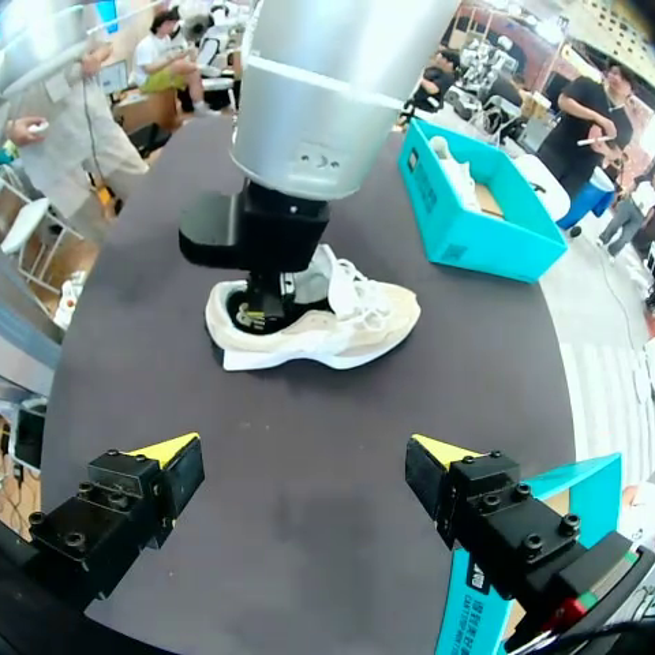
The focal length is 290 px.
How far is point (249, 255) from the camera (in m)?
0.215
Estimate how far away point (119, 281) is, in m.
0.423
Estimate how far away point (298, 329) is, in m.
0.307
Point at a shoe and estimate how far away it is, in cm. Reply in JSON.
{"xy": [363, 317], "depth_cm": 32.7}
